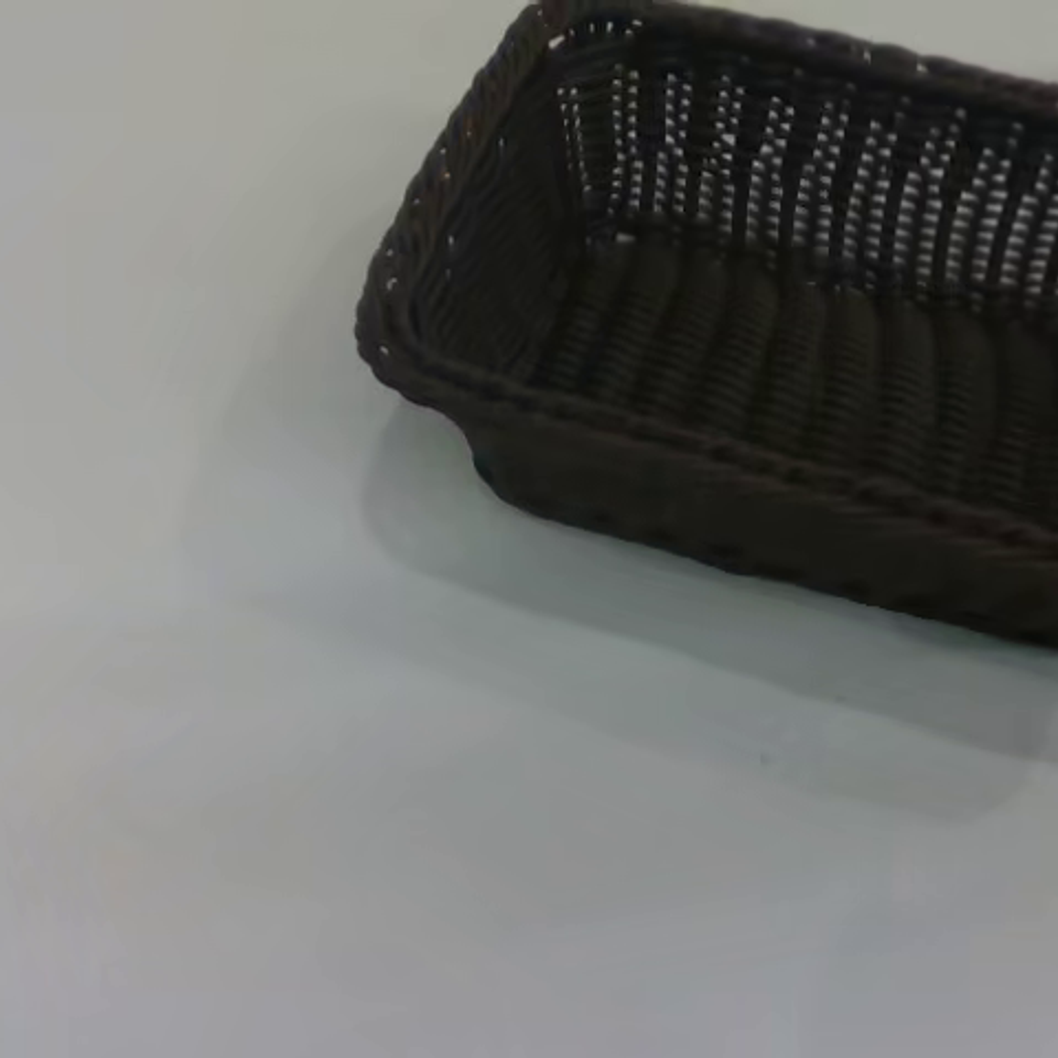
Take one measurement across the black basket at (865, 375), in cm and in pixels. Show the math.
True span ≈ 19.2 cm
Opposite edges: (821, 589), (942, 61)
Span in pixels = √((942 - 821)² + (589 - 61)²) = 542 px
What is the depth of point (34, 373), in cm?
51.6
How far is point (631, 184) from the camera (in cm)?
54.6
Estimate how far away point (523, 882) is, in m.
0.42
